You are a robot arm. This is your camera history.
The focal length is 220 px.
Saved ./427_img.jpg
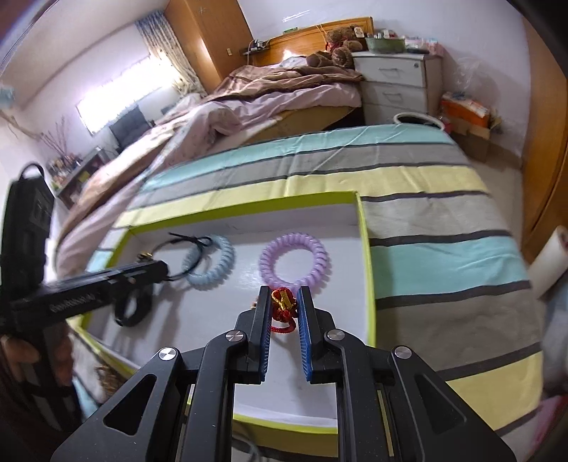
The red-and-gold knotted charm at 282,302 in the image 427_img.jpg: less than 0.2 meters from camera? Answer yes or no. Yes.
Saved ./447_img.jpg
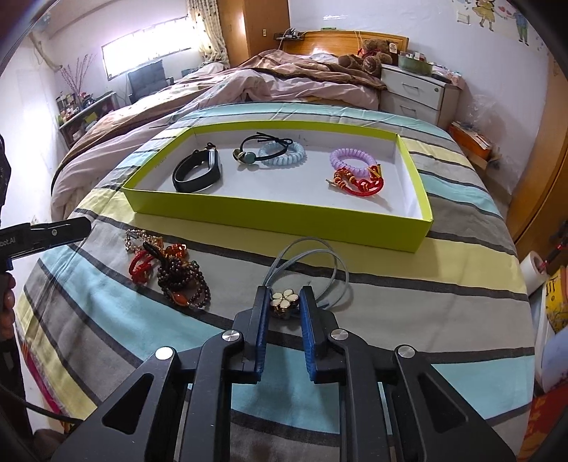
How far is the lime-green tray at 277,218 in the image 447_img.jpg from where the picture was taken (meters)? 0.151
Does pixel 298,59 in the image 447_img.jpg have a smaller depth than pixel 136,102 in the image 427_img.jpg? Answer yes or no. Yes.
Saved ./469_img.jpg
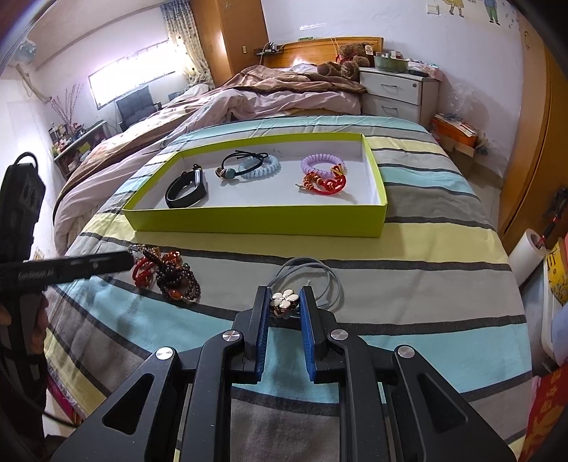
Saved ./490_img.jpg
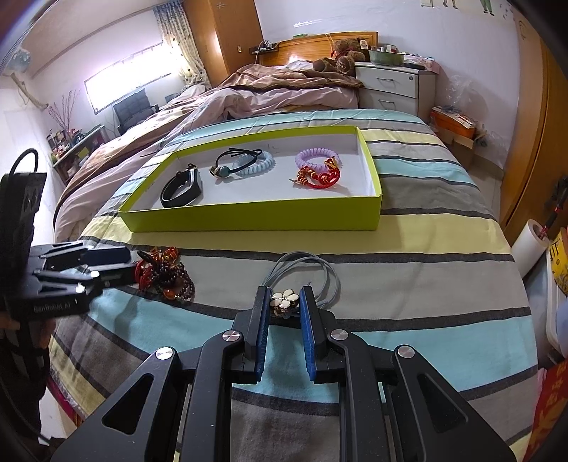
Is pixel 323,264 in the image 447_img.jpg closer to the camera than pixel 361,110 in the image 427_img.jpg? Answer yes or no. Yes.
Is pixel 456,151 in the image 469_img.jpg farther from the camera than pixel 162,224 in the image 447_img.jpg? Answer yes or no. Yes.
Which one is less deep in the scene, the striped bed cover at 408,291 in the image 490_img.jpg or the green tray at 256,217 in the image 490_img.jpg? striped bed cover
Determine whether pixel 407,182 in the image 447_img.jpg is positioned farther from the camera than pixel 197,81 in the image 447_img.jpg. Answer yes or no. No.
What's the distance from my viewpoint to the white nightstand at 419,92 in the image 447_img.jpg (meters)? 0.783
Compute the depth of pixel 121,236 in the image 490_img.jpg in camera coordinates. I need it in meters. 0.229
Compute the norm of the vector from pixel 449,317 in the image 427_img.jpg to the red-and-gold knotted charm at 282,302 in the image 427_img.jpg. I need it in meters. 0.106
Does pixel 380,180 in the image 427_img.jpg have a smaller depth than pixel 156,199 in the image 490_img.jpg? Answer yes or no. Yes.
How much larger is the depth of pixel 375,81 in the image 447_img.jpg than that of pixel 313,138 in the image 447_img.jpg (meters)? 0.684
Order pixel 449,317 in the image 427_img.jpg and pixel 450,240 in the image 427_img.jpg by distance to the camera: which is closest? pixel 449,317 in the image 427_img.jpg
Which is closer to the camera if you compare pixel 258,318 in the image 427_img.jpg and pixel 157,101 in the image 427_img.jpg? pixel 258,318 in the image 427_img.jpg
